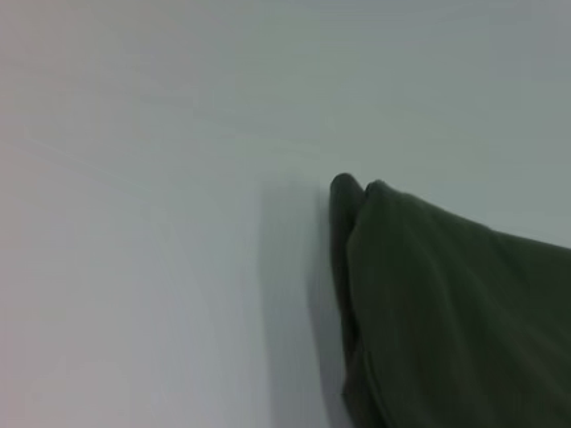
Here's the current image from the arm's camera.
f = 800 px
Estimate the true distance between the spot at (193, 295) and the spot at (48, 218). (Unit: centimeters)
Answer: 5.4 cm
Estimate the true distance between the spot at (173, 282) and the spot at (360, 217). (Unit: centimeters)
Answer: 8.4 cm
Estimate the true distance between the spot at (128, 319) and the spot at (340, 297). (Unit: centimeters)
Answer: 8.2 cm
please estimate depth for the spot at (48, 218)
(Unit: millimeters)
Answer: 272 mm
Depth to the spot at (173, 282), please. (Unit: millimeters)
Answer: 273 mm
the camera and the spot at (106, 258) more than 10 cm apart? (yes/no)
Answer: yes
